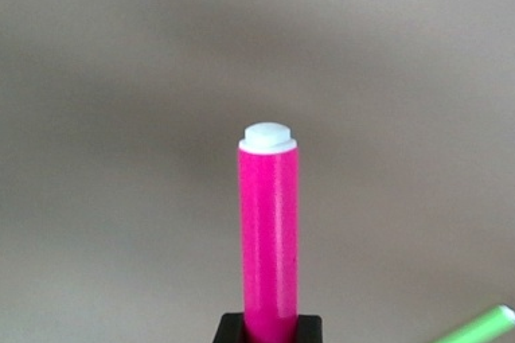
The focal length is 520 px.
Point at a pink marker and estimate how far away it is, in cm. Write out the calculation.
Pixel: (270, 250)
Opposite edges: (244, 293), (297, 293)
Apparent size = 297 - 244 = 53 px
Real size: about 1.5 cm
Distance from the camera = focal length * real size / apparent size = 520 * 1.5 / 53 = 14.7 cm
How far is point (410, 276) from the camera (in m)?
0.43
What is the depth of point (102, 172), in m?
0.37
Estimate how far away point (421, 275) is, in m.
0.43
